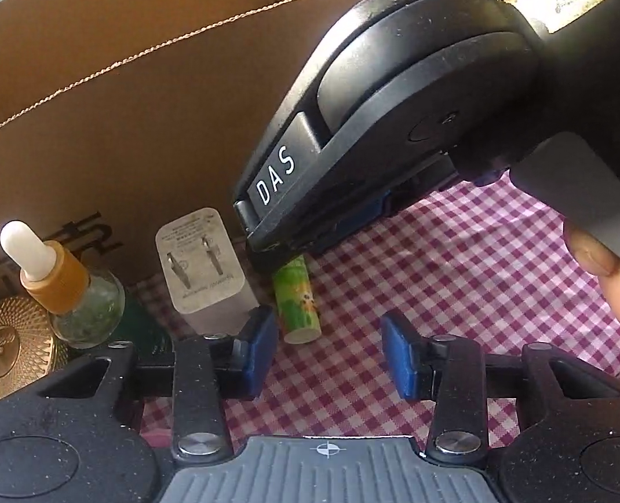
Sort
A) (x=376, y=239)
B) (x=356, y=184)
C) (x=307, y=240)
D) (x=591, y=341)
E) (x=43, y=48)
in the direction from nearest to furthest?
(x=356, y=184) → (x=307, y=240) → (x=591, y=341) → (x=376, y=239) → (x=43, y=48)

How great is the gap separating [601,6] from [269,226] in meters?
0.078

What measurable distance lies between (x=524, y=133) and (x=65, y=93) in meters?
0.131

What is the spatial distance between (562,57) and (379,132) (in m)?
0.036

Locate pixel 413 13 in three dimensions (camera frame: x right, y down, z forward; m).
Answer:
(0.016, -0.037, 0.060)

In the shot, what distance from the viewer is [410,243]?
199 mm

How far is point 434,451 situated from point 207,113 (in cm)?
13.1

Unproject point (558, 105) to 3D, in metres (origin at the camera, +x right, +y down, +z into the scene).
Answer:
(0.047, -0.027, 0.069)

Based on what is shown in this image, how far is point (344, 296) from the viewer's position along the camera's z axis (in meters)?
0.189

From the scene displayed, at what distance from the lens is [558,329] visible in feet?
0.541

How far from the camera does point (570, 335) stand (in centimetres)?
16.2

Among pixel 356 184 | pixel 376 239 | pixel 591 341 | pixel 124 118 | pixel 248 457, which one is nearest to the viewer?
pixel 248 457

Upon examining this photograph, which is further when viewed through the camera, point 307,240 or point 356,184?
point 307,240

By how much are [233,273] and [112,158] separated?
0.062 metres

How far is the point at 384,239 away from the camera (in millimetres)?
202

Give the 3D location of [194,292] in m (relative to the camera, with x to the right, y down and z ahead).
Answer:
(-0.040, 0.015, 0.146)

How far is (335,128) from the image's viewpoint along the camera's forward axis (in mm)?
71

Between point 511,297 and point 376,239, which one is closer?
point 511,297

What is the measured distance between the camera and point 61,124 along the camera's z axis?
0.407ft

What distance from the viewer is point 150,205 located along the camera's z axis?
0.171 metres

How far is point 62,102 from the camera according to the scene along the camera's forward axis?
118 mm

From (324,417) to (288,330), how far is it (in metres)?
0.038

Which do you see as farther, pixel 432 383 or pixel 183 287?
pixel 183 287
